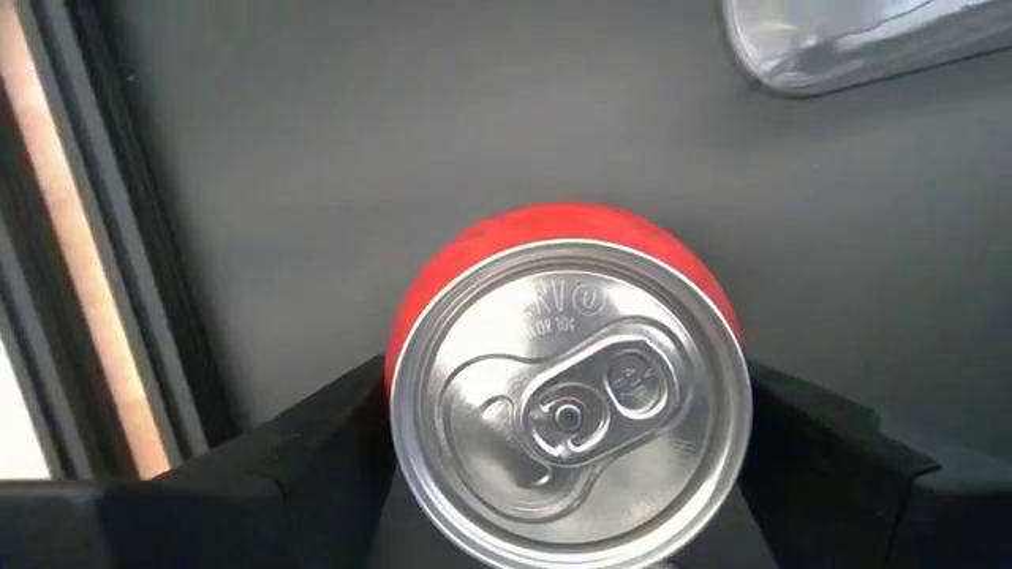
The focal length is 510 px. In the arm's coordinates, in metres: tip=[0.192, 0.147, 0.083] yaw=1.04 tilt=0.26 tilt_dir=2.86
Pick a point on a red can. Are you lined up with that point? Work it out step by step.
Red can: at (568, 419)
Where the gripper would land: (557, 378)
Error right in the image: about 0.000 m
Error up in the image: about 0.004 m
Image right, in the arm's axes = (cos(yaw), sin(yaw)) = (cos(1.04), sin(1.04)) = (0.506, 0.862)
Image up, in the arm's axes = (-sin(yaw), cos(yaw)) = (-0.862, 0.506)
Move = error right * image right + error up * image up = 0.000 * (0.506, 0.862) + 0.004 * (-0.862, 0.506) = (-0.003, 0.002) m
Goal = tip + move = (0.192, 0.147) + (-0.003, 0.002) = (0.189, 0.149) m
Length of the move = sqrt((-0.003)^2 + 0.002^2) = 0.004 m
Lined up (within 0.02 m)? 0.004 < 0.02, so yes
